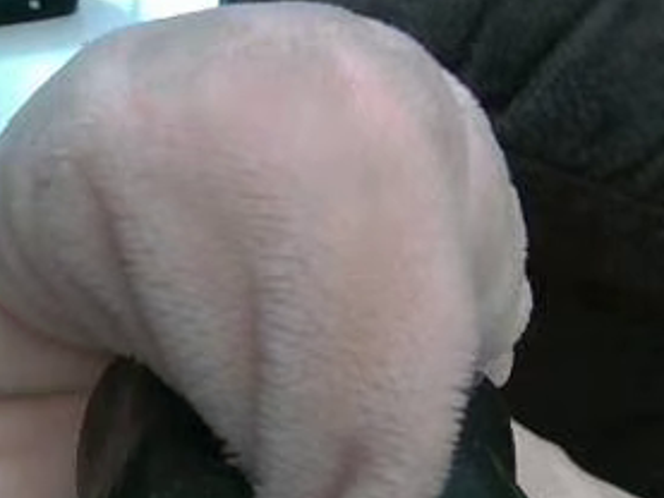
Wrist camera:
The image puts the pink pillow at [252, 219] at a depth of 6.6 cm.
The surface at [334, 271] sits 6.4 cm from the camera.
The surface at [298, 350] has a depth from the camera of 6.3 cm.
